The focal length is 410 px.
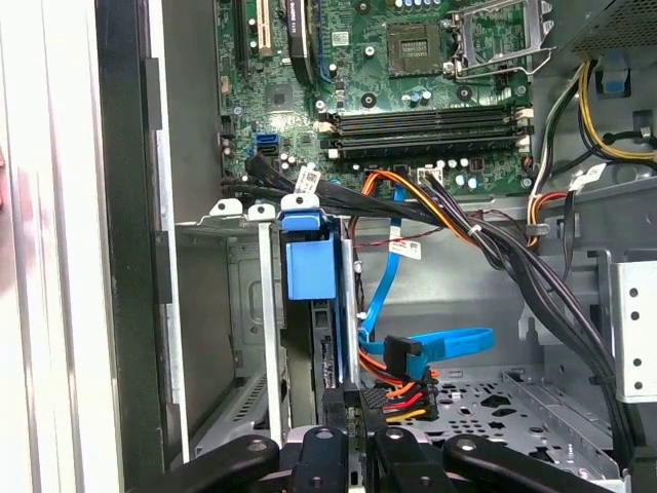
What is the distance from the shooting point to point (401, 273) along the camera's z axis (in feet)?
1.123

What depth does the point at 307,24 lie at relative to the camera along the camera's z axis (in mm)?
258

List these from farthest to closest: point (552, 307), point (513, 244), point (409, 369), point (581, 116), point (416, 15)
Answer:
1. point (416, 15)
2. point (581, 116)
3. point (513, 244)
4. point (552, 307)
5. point (409, 369)

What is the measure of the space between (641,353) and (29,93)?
1.580ft

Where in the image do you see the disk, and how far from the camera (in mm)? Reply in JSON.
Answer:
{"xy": [308, 270], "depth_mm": 186}

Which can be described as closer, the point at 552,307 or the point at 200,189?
the point at 552,307

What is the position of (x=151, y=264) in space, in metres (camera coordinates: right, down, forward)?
(-0.075, 0.006, 0.174)

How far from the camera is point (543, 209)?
29.7 cm

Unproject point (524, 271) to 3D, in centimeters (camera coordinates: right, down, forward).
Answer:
(11.5, 1.2, 23.6)

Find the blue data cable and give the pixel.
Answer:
(432, 342)

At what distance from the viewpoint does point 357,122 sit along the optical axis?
32.0 cm

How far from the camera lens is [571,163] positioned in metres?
0.322

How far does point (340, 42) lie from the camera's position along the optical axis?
0.327 meters

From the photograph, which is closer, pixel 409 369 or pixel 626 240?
pixel 409 369

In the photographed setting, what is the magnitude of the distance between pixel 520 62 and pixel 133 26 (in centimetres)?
27.8

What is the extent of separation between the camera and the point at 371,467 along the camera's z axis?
0.368 feet

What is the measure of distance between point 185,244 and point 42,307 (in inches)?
8.36

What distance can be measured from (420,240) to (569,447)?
17.7cm

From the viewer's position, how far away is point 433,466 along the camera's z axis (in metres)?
0.089
